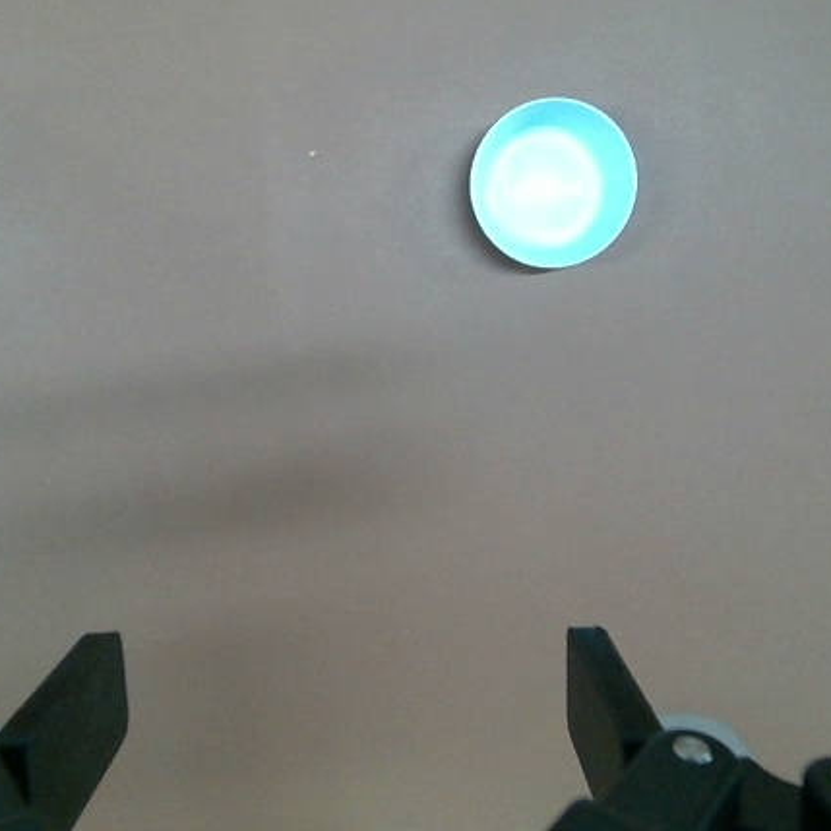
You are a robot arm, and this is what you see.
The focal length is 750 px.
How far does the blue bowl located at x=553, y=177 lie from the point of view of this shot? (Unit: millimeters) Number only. 570
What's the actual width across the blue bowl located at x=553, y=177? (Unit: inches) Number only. 4.7
